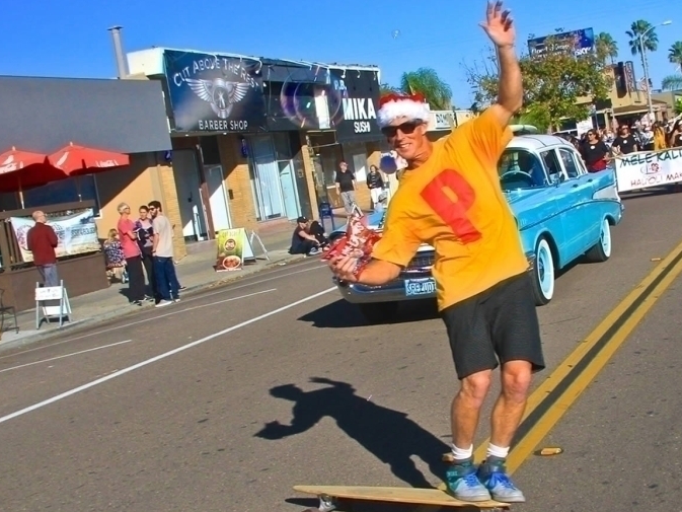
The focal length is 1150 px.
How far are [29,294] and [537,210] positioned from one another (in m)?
12.6

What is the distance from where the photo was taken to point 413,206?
5.15m

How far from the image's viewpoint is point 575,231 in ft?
42.1

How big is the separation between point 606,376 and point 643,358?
0.58 meters

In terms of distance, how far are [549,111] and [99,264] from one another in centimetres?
3090

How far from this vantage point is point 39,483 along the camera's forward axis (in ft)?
23.7

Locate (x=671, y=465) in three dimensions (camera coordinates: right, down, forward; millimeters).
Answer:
(1642, 1046, 5614)

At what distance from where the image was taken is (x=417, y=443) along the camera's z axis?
6.73 m

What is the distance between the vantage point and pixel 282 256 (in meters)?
25.6

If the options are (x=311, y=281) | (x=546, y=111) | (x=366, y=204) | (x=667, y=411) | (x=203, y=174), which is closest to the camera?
(x=667, y=411)

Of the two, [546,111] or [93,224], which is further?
[546,111]

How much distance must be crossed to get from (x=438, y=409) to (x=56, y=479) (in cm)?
242

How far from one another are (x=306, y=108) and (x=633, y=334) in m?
28.6

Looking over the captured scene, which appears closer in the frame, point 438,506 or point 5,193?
point 438,506

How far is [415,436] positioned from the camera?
6.89 meters

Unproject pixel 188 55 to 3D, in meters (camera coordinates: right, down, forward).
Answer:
(-3.95, -5.24, 30.55)

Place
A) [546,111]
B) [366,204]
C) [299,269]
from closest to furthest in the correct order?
[299,269]
[366,204]
[546,111]

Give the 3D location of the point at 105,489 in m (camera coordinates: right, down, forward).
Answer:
(-1.36, 1.35, 6.80)

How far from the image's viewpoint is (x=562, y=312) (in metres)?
10.8

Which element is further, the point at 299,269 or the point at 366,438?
the point at 299,269

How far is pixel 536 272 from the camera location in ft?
37.2

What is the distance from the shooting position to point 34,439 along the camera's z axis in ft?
28.4

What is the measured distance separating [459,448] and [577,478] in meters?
0.83
